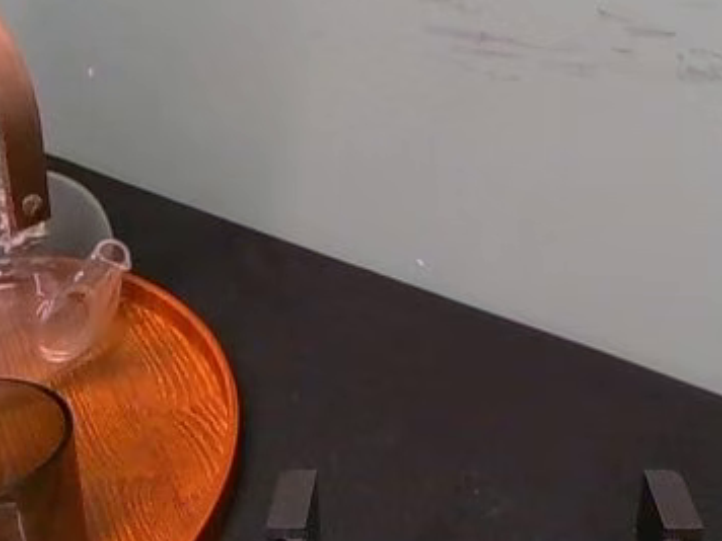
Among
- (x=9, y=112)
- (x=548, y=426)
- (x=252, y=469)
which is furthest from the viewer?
(x=548, y=426)

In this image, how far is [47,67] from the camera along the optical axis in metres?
0.635

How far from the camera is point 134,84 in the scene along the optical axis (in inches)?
23.16

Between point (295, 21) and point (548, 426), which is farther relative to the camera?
point (295, 21)

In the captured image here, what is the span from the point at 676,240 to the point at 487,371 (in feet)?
0.400

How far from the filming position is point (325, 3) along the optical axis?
469 millimetres

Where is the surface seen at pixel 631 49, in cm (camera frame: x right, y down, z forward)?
(13.3, -10.9, 37.8)

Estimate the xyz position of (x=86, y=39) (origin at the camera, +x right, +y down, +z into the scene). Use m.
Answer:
(-0.197, -0.168, 0.599)

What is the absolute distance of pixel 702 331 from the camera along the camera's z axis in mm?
412

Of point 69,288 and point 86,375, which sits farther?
point 86,375

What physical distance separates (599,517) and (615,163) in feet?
0.589

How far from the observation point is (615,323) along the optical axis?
44.0cm

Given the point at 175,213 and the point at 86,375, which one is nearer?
the point at 86,375

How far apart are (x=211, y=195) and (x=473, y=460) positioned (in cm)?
30.6

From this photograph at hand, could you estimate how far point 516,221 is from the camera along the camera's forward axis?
17.79 inches

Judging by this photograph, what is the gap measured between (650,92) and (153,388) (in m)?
0.283

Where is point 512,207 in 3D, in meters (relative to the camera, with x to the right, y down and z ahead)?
(0.087, -0.036, 0.450)

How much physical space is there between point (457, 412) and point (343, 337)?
8.8cm

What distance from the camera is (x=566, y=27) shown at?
0.392 meters

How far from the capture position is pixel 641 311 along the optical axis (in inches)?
16.85

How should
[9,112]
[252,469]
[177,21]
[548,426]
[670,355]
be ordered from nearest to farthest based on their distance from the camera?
[9,112]
[252,469]
[548,426]
[670,355]
[177,21]

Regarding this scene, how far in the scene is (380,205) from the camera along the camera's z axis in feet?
1.648

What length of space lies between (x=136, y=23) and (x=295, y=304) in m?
0.236
